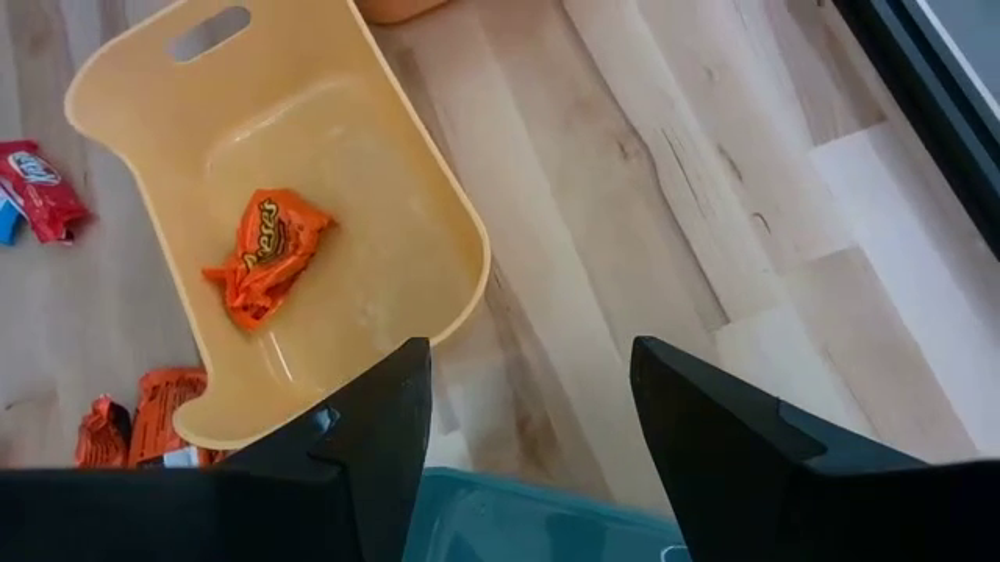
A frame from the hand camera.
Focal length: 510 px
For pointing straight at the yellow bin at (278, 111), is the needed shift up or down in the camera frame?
Up
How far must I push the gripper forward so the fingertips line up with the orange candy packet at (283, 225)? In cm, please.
16.5 cm
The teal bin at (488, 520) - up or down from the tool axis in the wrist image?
Down
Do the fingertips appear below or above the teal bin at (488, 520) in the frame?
Above
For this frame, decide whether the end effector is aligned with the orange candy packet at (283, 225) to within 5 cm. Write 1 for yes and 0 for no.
0
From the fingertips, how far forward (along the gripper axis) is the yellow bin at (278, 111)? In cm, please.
22.6 cm
